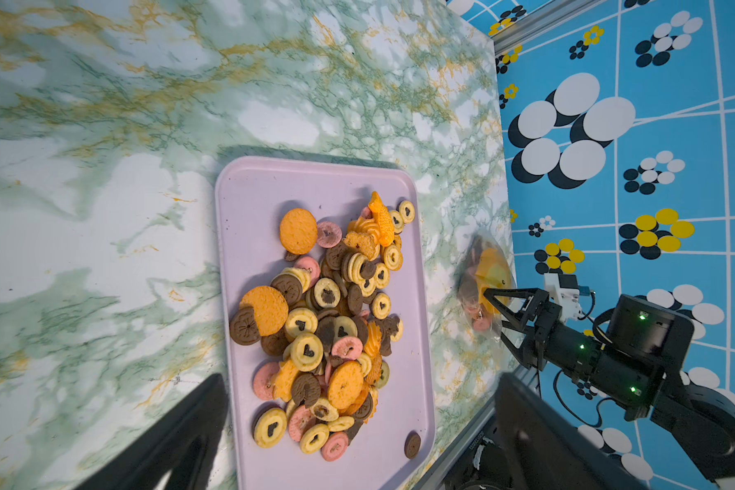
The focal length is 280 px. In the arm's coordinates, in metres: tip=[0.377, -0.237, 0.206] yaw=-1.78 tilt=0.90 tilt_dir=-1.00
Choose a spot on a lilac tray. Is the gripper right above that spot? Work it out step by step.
Lilac tray: pixel (261, 186)
Spot straight below the gripper: (208, 316)
Offset right in the image ≈ 0.039 m
Offset up in the image ≈ 0.113 m
Image right, in the arm's axes = (cos(yaw), sin(yaw)) = (cos(-1.78), sin(-1.78)) = (-0.208, -0.978)
Image up, in the arm's axes = (-sin(yaw), cos(yaw)) = (0.978, -0.208)
Move = offset right × image right + offset up × image up = 0.039 × (-0.208, -0.978) + 0.113 × (0.978, -0.208) = (0.102, -0.062) m
New position = tip + move = (0.377, -0.237) + (0.102, -0.062) = (0.479, -0.299) m
Length of the move = √(0.102² + (-0.062)²) = 0.119 m
Lined up (within 0.02 m)? 0.119 ≥ 0.02, so no
